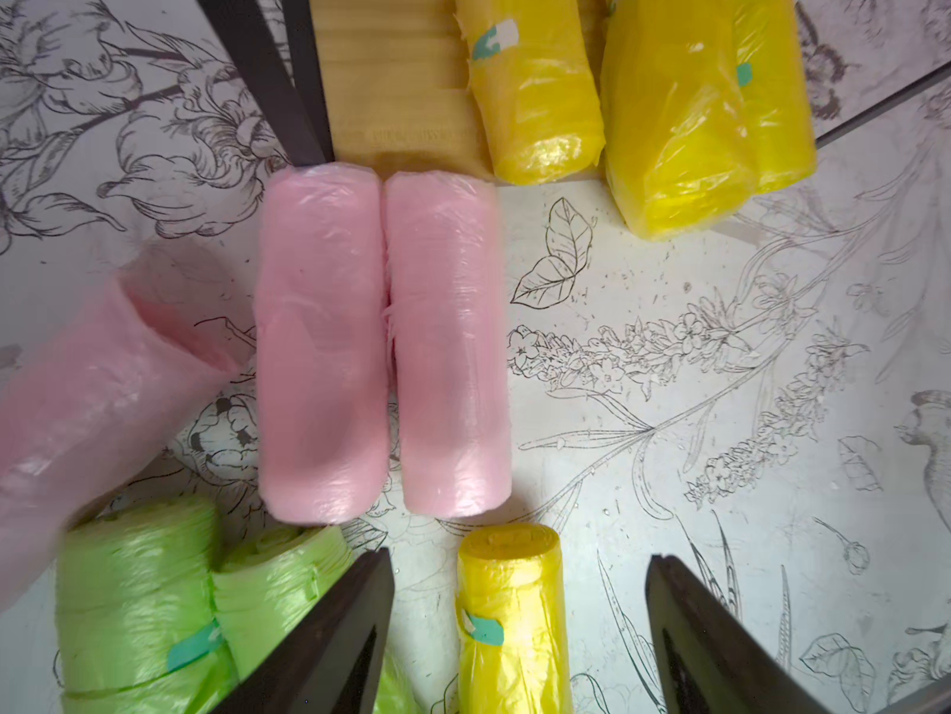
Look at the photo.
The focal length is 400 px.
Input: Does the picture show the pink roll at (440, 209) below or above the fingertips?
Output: Above
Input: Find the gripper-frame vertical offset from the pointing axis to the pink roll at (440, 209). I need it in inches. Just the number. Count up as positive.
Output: 2.4
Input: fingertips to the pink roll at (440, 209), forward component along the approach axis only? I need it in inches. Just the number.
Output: 4.5
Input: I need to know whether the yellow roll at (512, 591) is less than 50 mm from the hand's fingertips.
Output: Nope
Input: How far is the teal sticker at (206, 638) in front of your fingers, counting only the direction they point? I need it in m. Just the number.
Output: 0.029
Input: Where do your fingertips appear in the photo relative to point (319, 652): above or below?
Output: Above
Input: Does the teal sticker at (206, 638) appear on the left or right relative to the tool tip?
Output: left
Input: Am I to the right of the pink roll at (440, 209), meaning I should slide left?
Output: Yep
